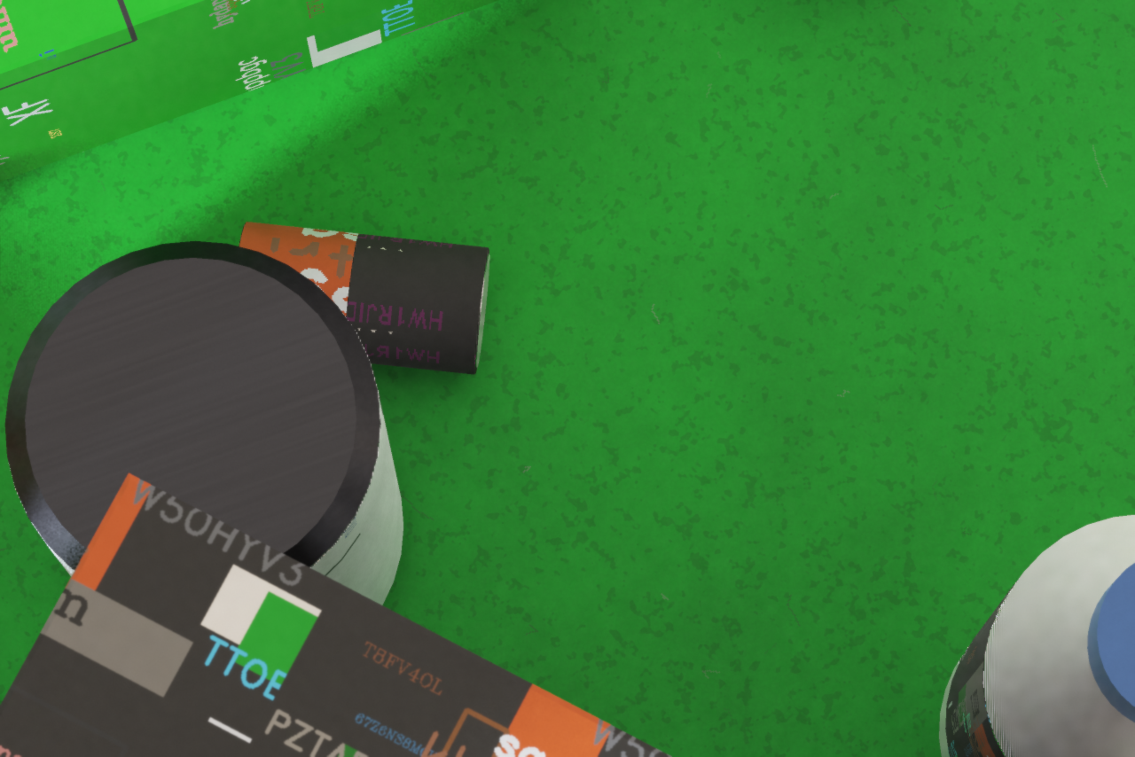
### What depth would a depth sensor at the camera report for the can at 208,409?
Relative to the camera, the can at 208,409 sits at a depth of 72.2 centimeters.

### Could you estimate how far the battery at 392,291 is from the camera?
The depth of the battery at 392,291 is 82.5 centimeters.

### the spot at 35,534 vs the spot at 248,558, which is further away
Between the spot at 35,534 and the spot at 248,558, the object deeper in the scene is the spot at 35,534.

### What's the depth to the spot at 458,632?
The distance between the lens and the spot at 458,632 is 83.8 centimeters.

### The battery at 392,291 and the can at 208,409: distance?
The can at 208,409 lies at a distance from the battery at 392,291 of about 10.9 centimeters.

### the depth at the spot at 391,283?
From the viewpoint of this photo, the spot at 391,283 is 82.5 centimeters away.

